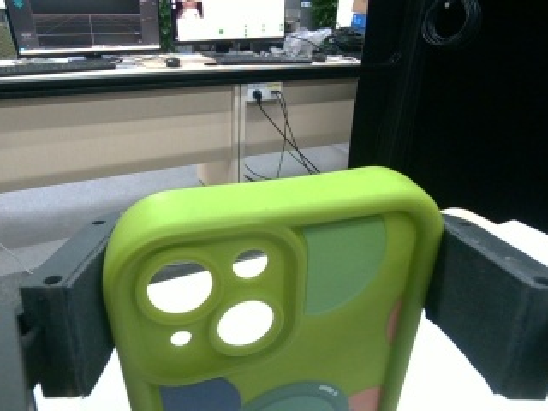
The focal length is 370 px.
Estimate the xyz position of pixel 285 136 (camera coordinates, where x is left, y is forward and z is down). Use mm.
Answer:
(-50, 1815, -337)

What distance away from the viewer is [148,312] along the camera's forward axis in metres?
0.073

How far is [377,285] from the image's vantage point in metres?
0.088

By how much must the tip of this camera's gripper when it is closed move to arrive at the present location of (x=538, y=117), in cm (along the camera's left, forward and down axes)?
(-75.7, 101.4, -26.1)

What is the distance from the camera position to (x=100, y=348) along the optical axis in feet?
0.244

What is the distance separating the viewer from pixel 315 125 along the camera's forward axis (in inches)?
74.71

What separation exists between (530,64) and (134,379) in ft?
4.463

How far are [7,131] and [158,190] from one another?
3.144 feet

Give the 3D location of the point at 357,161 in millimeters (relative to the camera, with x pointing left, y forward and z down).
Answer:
(-332, 1535, -177)

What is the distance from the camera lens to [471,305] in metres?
0.083

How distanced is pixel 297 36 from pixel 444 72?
87.2 cm

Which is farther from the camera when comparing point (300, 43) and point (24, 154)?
point (300, 43)

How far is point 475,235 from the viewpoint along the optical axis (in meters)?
0.088

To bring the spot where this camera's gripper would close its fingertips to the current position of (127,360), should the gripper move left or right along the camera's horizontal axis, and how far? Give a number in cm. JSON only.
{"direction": "left", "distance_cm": 3.2}

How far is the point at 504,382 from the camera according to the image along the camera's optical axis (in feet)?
0.242

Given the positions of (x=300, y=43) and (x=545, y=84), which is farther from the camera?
(x=300, y=43)

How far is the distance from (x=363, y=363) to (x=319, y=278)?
0.101 ft

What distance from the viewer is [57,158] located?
141.5 centimetres

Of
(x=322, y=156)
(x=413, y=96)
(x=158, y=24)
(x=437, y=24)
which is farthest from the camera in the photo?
(x=322, y=156)

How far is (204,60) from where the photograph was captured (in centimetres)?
165.1

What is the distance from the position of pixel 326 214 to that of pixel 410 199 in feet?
0.062

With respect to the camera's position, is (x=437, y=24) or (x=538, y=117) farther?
(x=437, y=24)

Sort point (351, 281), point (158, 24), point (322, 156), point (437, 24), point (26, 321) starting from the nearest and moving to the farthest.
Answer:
point (26, 321)
point (351, 281)
point (437, 24)
point (158, 24)
point (322, 156)

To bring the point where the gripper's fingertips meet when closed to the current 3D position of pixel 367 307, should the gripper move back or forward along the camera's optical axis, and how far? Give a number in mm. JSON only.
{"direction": "back", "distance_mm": 24}

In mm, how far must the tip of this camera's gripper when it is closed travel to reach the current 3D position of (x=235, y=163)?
1691

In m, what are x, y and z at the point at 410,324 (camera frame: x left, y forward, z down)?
(-0.033, 0.094, 0.029)

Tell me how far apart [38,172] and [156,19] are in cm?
86.9
